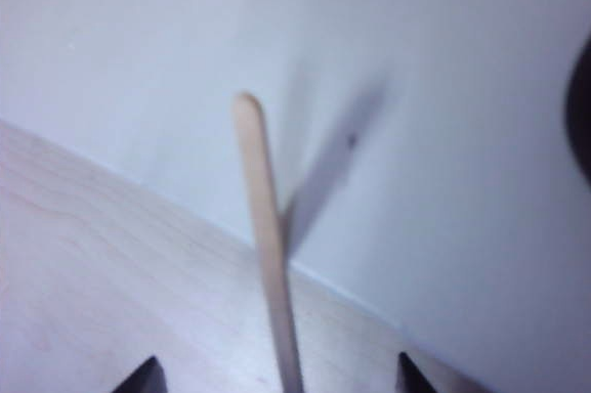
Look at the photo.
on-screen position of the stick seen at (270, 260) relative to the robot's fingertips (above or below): above
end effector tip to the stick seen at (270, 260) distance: 2.8 centimetres
